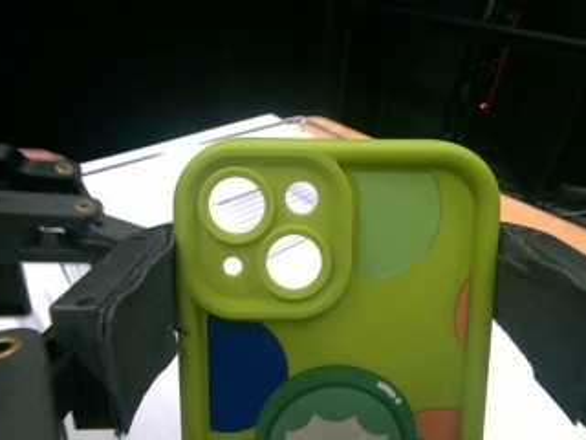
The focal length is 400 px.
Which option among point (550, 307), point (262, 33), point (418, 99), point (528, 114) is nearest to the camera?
point (550, 307)

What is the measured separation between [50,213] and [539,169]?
1.786 m

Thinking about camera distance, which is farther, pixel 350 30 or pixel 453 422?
pixel 350 30

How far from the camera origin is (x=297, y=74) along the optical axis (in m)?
1.309

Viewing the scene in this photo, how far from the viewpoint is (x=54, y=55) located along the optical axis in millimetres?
798

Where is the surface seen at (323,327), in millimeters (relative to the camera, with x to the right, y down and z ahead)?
(7, 24, 89)

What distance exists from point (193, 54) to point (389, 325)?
1.065 metres

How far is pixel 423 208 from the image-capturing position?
0.287 feet

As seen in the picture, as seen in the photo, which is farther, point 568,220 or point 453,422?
point 568,220

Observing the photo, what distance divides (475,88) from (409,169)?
6.333 feet

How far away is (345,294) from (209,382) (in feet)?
0.122

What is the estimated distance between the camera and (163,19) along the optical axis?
925 mm

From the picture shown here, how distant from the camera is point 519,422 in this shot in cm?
23.2

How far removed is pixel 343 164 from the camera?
0.087 metres

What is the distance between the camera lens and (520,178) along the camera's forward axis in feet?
5.419

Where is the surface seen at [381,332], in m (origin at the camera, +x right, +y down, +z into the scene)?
(0.020, 0.025, 0.089)

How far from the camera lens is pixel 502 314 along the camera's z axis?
86 mm

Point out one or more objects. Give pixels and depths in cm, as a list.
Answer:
- case [343,303]: 8.8 cm
